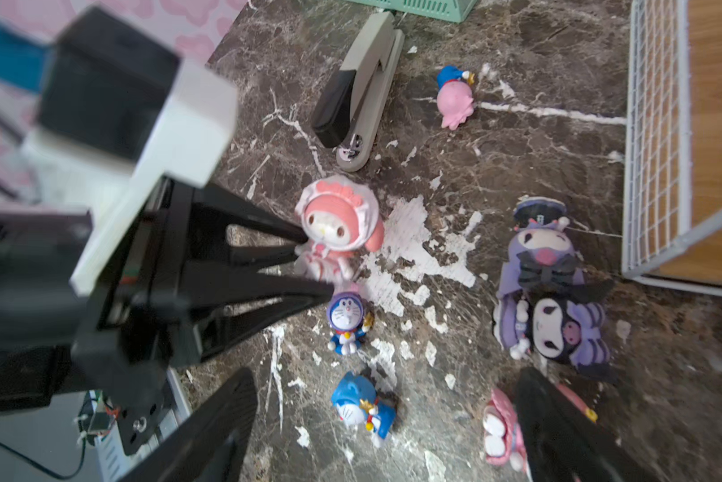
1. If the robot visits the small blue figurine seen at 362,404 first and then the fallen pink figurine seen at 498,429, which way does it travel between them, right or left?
right
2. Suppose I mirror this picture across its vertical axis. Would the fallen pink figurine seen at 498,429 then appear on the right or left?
left
